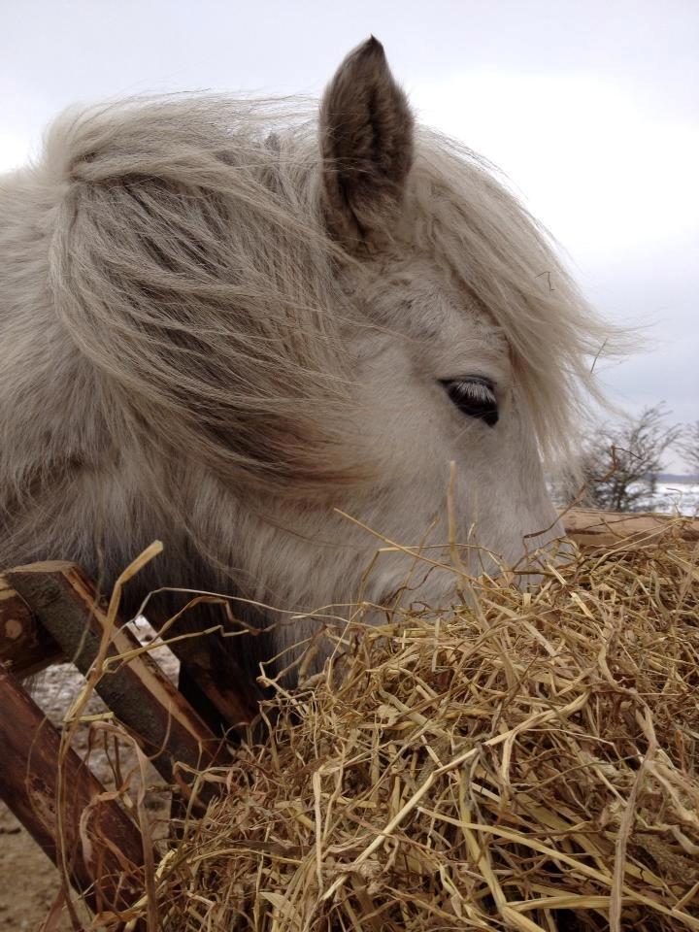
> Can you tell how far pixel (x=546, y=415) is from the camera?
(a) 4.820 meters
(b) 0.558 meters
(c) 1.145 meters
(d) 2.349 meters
c
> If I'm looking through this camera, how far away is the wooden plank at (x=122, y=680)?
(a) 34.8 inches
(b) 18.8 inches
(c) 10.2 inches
a
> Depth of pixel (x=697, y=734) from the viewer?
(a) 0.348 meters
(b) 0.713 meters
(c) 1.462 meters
b
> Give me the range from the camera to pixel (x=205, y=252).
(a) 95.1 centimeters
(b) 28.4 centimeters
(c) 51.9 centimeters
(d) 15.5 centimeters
a
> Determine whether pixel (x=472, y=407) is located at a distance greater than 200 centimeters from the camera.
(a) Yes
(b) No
b
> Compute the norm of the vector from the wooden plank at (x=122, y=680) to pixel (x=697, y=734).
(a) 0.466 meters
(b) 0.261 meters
a
